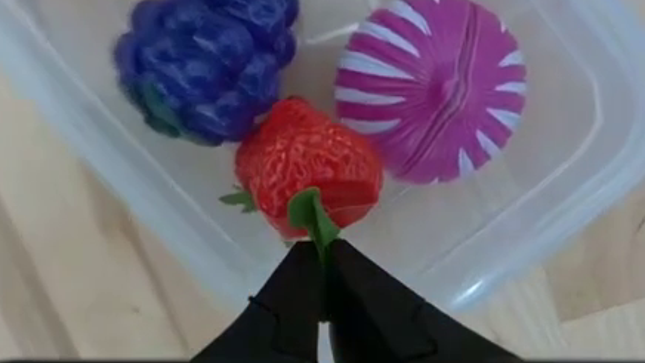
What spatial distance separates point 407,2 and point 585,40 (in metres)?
0.073

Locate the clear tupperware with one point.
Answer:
(568, 73)

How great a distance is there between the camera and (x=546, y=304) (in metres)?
0.188

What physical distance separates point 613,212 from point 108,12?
0.195 metres

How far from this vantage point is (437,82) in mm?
127

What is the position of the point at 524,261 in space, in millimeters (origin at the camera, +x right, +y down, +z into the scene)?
(74, 30, 185)

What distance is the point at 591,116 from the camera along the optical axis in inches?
6.86

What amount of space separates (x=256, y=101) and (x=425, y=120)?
1.82 inches

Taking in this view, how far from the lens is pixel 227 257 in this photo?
0.184m

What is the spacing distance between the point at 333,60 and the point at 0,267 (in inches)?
6.25

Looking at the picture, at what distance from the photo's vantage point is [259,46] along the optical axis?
5.25 inches

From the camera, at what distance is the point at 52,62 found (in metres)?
0.169

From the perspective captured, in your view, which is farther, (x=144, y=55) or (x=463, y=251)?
(x=463, y=251)

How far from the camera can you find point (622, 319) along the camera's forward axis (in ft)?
0.621

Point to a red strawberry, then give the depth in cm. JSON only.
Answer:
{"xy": [304, 165], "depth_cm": 11.8}

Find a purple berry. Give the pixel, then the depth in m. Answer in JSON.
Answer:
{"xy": [210, 43], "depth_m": 0.125}

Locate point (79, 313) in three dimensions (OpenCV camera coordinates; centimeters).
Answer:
(-10.1, 5.5, 18.9)

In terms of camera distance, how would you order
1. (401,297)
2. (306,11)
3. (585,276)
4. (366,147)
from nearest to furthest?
(401,297) → (366,147) → (306,11) → (585,276)

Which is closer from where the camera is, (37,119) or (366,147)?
(366,147)

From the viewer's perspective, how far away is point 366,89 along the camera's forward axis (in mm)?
131

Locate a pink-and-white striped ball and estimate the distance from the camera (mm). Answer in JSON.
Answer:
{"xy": [432, 85], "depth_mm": 127}
